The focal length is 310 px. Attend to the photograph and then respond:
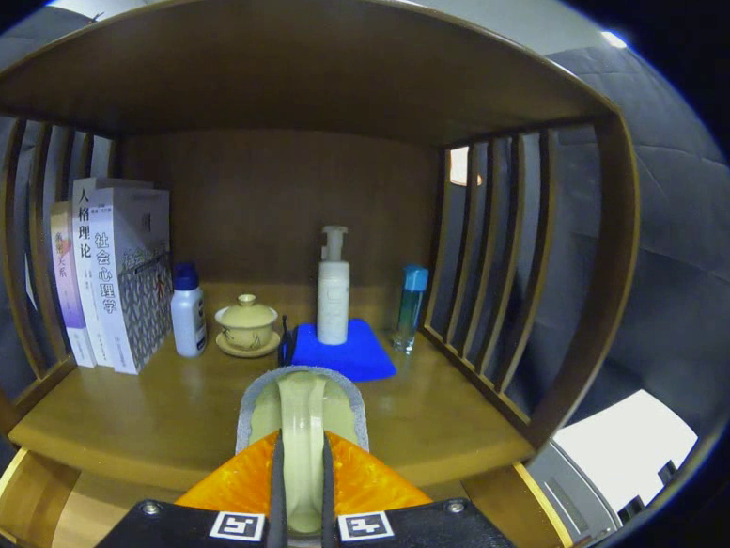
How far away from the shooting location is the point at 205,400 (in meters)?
0.260

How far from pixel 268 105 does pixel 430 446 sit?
1.496 feet

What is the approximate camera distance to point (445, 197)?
0.477m

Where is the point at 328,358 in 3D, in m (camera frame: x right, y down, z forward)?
(-0.043, 0.118, 0.362)

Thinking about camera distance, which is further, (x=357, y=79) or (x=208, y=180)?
(x=208, y=180)

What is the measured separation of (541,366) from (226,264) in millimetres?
1074

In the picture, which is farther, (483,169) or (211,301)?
(211,301)

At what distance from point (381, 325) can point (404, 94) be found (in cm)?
41.8

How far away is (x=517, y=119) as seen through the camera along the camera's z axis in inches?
10.58

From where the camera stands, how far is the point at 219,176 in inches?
15.79

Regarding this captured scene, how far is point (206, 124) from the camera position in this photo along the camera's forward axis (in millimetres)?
351

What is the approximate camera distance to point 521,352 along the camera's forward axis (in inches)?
11.95

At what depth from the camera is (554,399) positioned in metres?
0.230

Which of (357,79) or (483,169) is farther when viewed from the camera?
(483,169)

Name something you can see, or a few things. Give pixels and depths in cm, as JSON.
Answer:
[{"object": "white pump bottle", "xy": [333, 292], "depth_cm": 40.8}, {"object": "slim blue-capped bottle", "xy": [411, 306], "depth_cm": 43.7}, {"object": "blue cloth", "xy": [355, 353], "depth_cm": 38.5}, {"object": "blue cap", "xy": [187, 279], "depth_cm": 32.1}, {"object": "worktop", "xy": [144, 414], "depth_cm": 21.1}, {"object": "pale green cup", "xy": [247, 329], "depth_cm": 34.6}]

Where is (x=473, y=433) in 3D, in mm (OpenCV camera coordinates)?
(122, 182, 265)

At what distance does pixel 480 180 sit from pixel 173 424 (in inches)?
19.42

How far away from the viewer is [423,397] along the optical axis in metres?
0.330
